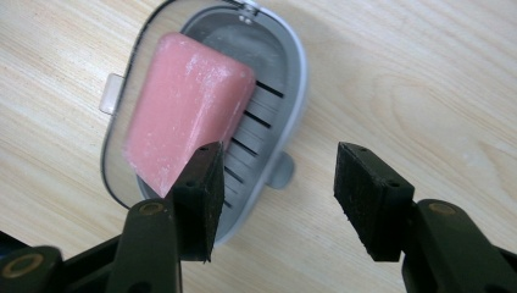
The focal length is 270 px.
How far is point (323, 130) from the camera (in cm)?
18.2
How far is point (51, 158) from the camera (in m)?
0.204
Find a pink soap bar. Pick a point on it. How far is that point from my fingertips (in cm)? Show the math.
Where the fingertips would meet: pixel (279, 161), depth ≈ 11.2 cm
Pink soap bar: pixel (198, 88), depth ≈ 15.0 cm
Forward = object depth − fingertip depth = 15.0 − 11.2 = 3.8 cm
Right of the fingertips ≈ -4.3 cm
Down from the fingertips ≈ -3.9 cm
Distance = √(forward² + right² + down²) = √(3.8² + (-4.3)² + (-3.9)²) = 6.9 cm
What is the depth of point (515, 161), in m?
0.176
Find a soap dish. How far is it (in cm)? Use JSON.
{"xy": [235, 27], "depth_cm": 16.6}
